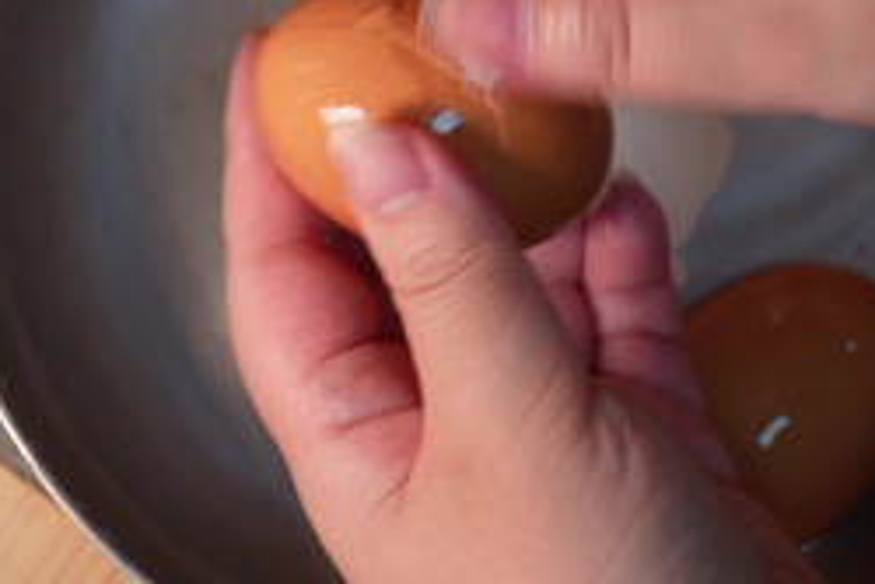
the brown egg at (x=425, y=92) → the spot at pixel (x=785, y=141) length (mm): 96
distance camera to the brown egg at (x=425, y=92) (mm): 259
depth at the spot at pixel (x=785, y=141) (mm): 327
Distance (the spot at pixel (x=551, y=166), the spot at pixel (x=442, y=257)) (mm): 35
